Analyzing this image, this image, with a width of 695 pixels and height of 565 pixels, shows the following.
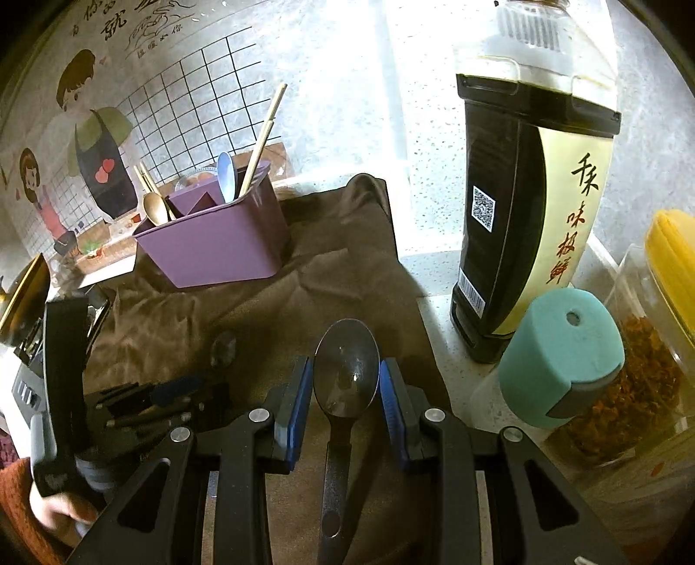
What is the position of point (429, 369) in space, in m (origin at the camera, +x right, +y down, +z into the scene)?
(0.050, 0.044, 0.149)

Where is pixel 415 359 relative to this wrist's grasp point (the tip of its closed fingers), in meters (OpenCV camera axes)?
(0.041, 0.002, 0.026)

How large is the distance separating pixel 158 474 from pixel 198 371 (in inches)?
8.13

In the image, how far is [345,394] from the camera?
4.82 inches

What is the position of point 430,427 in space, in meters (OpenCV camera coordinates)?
(0.027, 0.042, 0.074)

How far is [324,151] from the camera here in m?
0.344

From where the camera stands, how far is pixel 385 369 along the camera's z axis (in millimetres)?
111

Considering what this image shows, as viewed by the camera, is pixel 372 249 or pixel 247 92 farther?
pixel 247 92

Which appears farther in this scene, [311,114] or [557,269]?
[311,114]

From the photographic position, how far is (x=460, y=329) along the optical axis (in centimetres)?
20.3

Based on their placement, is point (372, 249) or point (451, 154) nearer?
point (451, 154)

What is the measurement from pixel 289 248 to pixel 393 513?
29.1cm

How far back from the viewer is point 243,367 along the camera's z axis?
22.3cm

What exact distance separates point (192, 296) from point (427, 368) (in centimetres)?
28.9

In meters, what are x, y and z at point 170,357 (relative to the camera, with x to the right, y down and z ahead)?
(-0.196, 0.070, 0.245)

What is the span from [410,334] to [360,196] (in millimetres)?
188

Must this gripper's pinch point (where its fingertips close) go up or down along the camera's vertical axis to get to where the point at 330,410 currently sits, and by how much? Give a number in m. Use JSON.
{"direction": "down", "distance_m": 0.019}

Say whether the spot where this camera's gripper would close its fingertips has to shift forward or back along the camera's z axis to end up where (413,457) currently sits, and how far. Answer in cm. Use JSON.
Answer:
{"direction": "back", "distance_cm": 6.4}

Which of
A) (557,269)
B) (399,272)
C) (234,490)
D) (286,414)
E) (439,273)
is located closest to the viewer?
(234,490)

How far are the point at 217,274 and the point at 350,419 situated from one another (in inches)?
9.92

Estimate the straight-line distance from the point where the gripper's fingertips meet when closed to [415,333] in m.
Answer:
0.059

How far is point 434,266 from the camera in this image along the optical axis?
8.68 inches

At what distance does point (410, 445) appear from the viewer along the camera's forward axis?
0.070m

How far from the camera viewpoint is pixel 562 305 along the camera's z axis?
0.262 feet

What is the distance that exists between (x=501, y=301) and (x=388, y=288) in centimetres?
8.3

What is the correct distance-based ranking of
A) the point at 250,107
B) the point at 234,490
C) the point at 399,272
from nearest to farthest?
the point at 234,490 → the point at 399,272 → the point at 250,107

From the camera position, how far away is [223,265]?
0.934 ft
